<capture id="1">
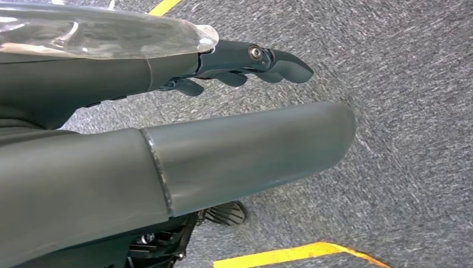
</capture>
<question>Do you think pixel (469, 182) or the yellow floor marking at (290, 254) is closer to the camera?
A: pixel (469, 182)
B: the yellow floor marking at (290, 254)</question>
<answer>A</answer>
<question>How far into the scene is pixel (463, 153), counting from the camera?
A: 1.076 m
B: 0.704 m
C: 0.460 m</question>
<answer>B</answer>
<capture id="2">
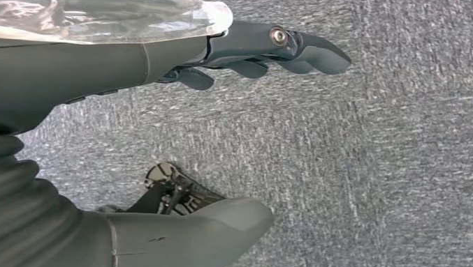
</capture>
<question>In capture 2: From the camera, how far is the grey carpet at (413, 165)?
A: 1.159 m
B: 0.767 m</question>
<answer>B</answer>
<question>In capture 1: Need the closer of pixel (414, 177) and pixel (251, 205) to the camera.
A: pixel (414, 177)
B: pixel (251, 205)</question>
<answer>A</answer>
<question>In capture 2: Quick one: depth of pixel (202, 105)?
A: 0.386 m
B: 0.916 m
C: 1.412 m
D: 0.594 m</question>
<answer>B</answer>
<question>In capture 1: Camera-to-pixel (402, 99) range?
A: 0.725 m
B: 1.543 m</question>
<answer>A</answer>
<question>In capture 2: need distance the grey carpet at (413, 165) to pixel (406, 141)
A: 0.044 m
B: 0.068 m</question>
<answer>B</answer>
